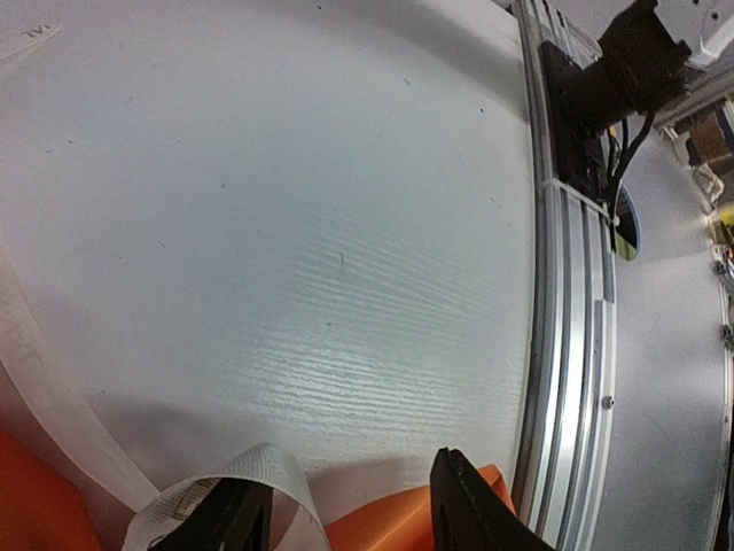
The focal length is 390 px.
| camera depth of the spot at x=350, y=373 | 7.6 inches. |
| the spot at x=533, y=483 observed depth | 8.5 inches. |
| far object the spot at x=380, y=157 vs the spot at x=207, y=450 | The spot at x=380, y=157. |
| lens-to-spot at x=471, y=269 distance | 9.6 inches. |
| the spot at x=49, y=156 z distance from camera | 6.0 inches. |
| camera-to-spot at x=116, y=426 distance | 5.6 inches. |
